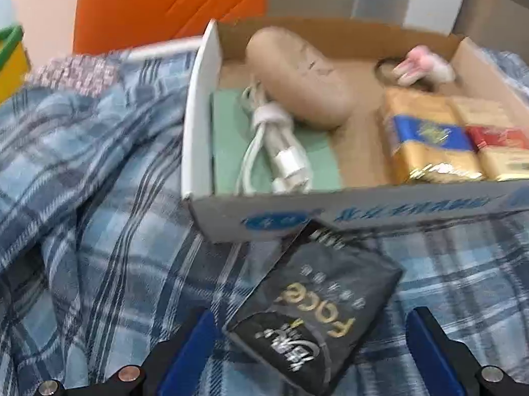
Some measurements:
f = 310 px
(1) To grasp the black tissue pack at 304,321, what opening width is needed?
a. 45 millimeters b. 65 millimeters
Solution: a
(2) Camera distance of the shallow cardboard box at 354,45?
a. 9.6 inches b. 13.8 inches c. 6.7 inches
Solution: a
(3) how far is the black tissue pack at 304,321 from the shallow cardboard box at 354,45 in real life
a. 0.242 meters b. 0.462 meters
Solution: a
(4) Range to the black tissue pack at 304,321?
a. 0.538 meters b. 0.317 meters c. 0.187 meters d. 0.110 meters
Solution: d
